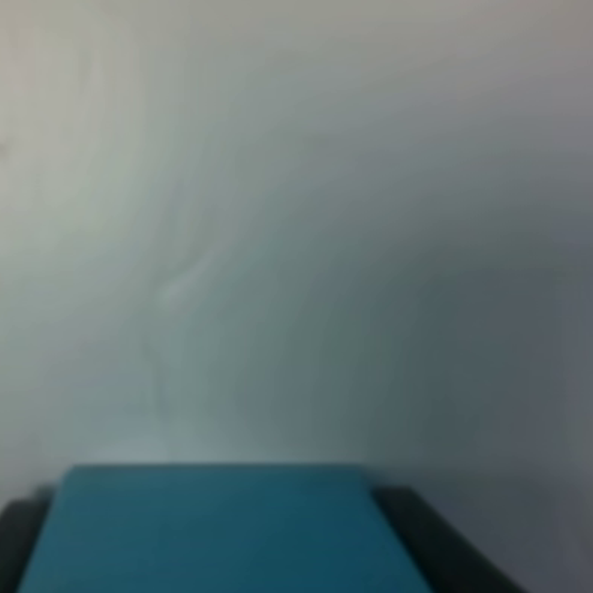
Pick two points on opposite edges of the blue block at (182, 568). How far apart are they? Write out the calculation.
Physical size ~ 4.4 cm
Edge pixels: (27, 568), (414, 568)
Apparent size = 414 - 27 = 387 px
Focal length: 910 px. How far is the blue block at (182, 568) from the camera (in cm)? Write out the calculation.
Depth = focal length * physical size / apparent size = 910 * 4.4 / 387 = 10.3 cm
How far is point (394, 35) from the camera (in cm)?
11.6
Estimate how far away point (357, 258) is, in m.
0.121
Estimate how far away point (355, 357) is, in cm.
12.3
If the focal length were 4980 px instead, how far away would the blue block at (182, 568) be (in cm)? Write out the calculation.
Depth = focal length * physical size / apparent size = 4980 * 4.4 / 387 = 56.6 cm
